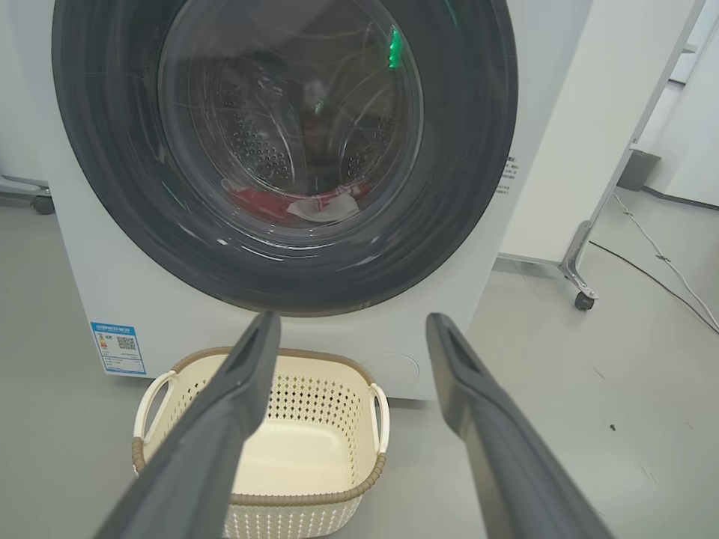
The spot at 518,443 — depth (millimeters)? 63 mm
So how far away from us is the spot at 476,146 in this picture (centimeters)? 39.9 cm
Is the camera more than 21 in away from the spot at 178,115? no
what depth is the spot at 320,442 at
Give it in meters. 0.584 m
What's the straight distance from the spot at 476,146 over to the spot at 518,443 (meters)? 0.387 m
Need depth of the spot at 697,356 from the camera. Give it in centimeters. 100.2 cm
